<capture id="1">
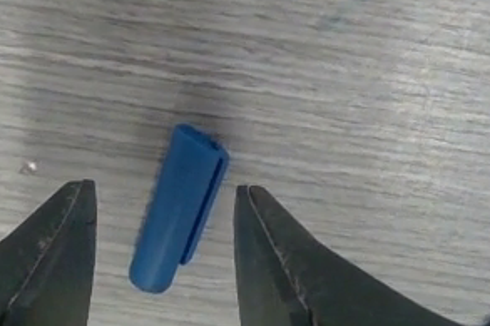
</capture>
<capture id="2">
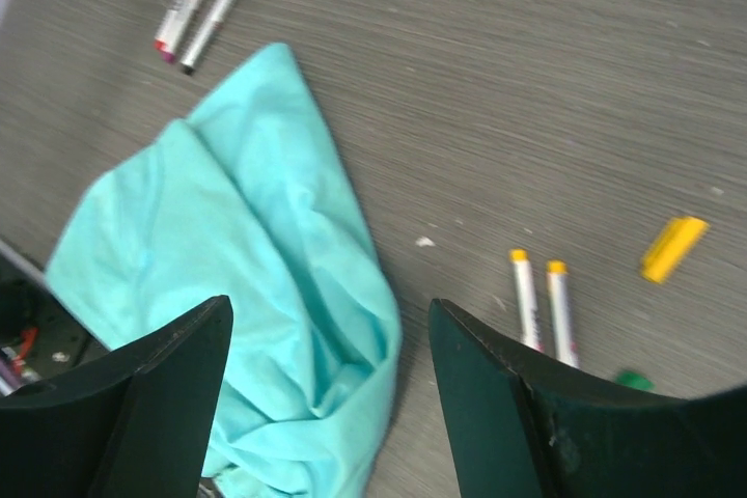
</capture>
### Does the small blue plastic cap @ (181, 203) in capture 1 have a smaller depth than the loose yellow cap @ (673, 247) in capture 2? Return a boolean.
true

